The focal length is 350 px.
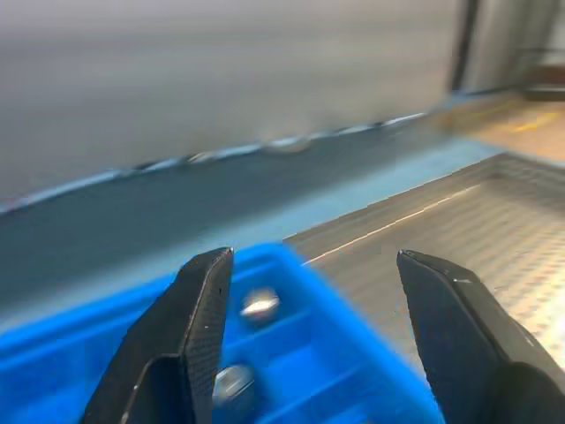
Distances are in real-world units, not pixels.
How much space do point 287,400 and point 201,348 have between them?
161 millimetres

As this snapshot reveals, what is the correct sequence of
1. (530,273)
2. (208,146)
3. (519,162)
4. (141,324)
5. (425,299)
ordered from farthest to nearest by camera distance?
(208,146), (519,162), (530,273), (425,299), (141,324)

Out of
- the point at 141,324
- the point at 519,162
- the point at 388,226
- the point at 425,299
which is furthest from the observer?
the point at 519,162

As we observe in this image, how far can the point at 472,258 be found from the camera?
14.09 inches

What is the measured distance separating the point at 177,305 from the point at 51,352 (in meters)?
0.209

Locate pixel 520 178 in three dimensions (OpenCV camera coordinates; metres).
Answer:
(0.337, -0.054, 0.500)

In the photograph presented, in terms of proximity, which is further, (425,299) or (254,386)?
(254,386)

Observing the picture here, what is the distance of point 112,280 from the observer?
1.157 feet

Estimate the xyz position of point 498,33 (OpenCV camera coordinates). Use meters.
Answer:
(0.556, -0.483, 0.909)

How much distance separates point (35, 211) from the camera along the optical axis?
1.639ft

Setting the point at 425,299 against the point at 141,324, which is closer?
the point at 141,324

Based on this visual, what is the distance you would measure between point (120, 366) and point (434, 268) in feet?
0.235

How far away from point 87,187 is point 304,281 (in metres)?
0.458

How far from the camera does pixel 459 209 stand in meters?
0.447

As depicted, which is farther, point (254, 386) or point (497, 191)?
point (497, 191)

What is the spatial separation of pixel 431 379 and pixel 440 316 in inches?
0.67

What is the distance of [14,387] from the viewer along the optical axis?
20.8cm

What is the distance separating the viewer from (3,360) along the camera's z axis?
8.41 inches

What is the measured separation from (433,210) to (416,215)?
0.029 metres

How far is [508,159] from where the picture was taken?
50.5 cm

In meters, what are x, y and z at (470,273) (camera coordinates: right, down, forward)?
(0.044, 0.014, 0.084)

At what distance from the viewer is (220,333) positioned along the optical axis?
85 millimetres

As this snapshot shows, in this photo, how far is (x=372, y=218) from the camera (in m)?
0.407
